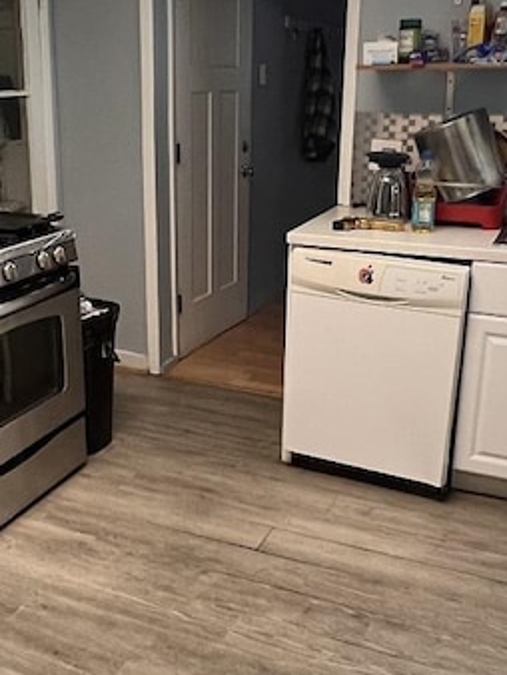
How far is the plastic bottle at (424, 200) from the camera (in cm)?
282.2
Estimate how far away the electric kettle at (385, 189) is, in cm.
292.8
